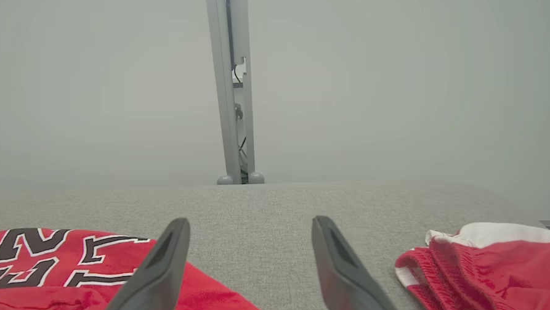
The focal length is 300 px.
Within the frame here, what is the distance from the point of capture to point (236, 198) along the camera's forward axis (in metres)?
0.399

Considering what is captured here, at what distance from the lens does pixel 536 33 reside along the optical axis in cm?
65.4

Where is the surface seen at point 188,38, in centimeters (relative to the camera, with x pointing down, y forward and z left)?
(-22.8, 62.5, 17.2)

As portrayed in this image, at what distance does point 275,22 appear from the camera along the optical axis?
2.065 ft

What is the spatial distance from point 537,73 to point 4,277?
926 millimetres

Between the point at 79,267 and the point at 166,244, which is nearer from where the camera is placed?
the point at 166,244

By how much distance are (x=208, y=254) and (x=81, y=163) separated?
1.924ft

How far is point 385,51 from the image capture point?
0.657 meters

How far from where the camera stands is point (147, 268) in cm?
7.6

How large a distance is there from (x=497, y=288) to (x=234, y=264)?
7.91 inches

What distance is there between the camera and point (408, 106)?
0.702 metres

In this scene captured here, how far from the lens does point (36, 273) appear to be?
19.9cm

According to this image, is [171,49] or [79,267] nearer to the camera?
[79,267]

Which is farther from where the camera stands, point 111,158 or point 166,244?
point 111,158

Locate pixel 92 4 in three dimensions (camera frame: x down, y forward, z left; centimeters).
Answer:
(-28.6, 58.7, 34.8)

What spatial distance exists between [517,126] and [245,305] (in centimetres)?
79.8

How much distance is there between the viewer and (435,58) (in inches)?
26.19

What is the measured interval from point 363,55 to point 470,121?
29.0 cm

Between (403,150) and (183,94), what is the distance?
0.514 m

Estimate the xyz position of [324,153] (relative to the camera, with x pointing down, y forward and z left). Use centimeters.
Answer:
(-0.1, 74.0, -11.6)

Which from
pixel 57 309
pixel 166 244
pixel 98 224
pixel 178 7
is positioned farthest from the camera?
pixel 178 7

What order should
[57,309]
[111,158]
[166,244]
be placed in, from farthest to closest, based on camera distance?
[111,158] > [57,309] > [166,244]

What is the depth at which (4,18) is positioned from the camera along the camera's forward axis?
1.895ft
